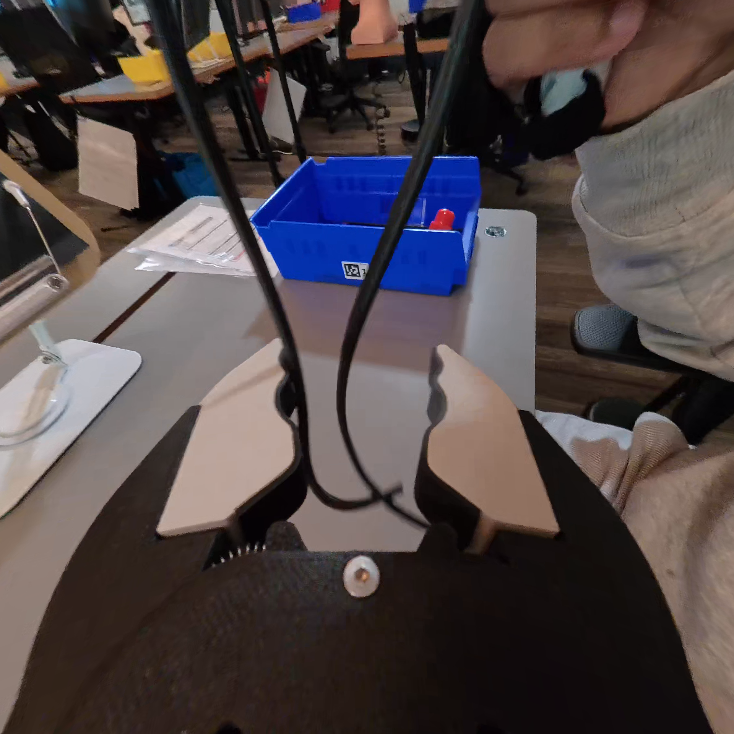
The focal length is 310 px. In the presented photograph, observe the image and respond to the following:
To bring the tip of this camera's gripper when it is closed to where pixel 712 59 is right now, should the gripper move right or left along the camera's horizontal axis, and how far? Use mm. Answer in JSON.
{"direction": "right", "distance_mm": 134}

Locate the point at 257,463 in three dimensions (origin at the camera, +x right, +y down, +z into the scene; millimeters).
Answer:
(-26, 23, 74)

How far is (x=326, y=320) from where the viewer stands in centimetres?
42.8

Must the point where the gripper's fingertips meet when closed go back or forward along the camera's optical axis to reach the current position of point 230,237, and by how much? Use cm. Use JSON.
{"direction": "forward", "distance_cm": 44.9}

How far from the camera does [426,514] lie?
7.8cm

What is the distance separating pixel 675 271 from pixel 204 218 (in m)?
0.755

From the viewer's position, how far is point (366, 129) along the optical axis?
3078 millimetres

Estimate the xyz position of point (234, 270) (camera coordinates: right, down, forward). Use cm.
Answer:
(-22.6, -16.4, 52.5)

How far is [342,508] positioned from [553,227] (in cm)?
204.8

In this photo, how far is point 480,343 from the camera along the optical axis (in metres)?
0.374

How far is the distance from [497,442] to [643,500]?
29.0cm

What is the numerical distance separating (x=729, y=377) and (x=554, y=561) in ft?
0.990

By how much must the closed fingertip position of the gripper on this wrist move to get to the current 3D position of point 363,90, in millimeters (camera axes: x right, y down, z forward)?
(-43, -3364, 3616)

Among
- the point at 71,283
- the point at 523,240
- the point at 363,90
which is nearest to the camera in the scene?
the point at 71,283

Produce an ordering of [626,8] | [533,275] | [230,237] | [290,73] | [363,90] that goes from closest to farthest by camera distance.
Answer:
[626,8] → [533,275] → [230,237] → [290,73] → [363,90]

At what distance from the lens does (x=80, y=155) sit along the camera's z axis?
6.394 feet

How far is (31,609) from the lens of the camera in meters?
0.253

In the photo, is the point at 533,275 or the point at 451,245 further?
the point at 533,275

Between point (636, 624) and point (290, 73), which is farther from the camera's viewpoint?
point (290, 73)

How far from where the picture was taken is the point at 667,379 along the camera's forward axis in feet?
3.635

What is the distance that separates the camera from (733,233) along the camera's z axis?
6.54 inches

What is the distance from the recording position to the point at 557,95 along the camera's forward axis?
0.375 feet

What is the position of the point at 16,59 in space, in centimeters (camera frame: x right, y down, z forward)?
(-268.7, -235.9, 236.2)

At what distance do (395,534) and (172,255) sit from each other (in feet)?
1.993

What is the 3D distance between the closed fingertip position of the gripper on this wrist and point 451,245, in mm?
270

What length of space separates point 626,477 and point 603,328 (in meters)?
0.155

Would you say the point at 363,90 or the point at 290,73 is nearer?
the point at 290,73
